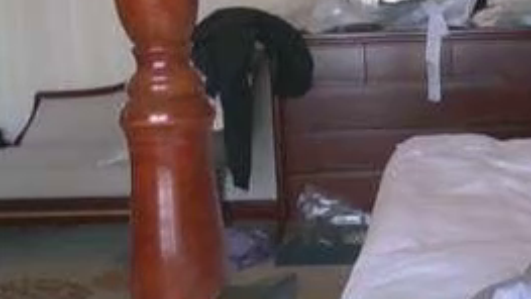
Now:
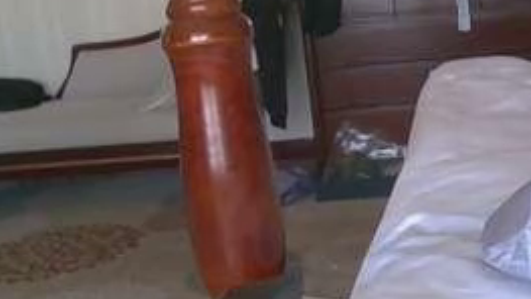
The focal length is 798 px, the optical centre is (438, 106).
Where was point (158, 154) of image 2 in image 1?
[115, 209]
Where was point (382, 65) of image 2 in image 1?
[350, 130]
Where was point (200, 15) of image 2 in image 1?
[161, 94]
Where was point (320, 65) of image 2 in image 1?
[287, 127]
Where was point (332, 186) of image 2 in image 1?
[292, 251]
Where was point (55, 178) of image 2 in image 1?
[5, 227]
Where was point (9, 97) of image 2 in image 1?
out of view
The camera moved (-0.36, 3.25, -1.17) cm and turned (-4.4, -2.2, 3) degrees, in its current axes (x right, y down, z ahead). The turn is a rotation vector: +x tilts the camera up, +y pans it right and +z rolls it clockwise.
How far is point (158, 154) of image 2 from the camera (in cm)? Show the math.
Match in image 1: (115, 209)
Lens distortion: small
Without the rotation = (115, 209) rotated by (4.4, 2.2, -3) degrees = (157, 162)
Shift in y = 162 - 154 = 8 px, too small to triangulate
Estimated depth ~ 320.6 cm
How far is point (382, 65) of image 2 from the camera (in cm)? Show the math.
Match in image 1: (350, 130)
Lens distortion: small
Without the rotation = (350, 130) rotated by (4.4, 2.2, -3) degrees = (381, 72)
Shift in y = 72 - 65 = 7 px, too small to triangulate
Estimated depth ~ 339.4 cm
